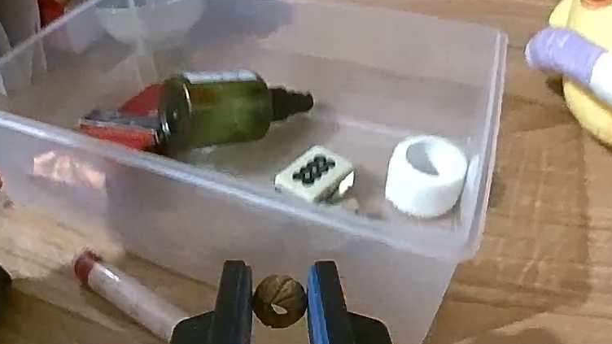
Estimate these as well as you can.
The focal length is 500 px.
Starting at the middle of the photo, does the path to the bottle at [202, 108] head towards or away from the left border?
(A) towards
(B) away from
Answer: A
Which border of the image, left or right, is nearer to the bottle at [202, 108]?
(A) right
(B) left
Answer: B
